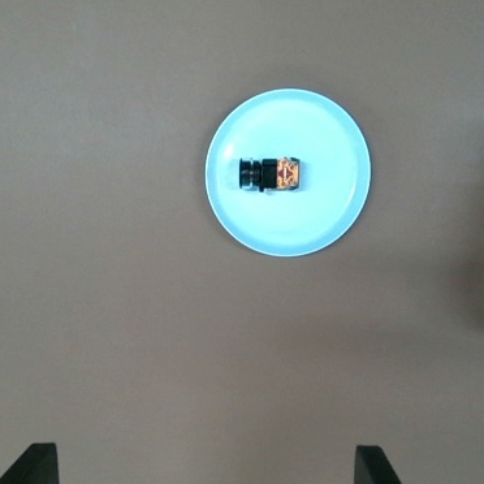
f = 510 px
Input: For a 100 millimeters opening, is the blue plate @ <288, 121> narrow enough? Answer yes or no.
Output: No
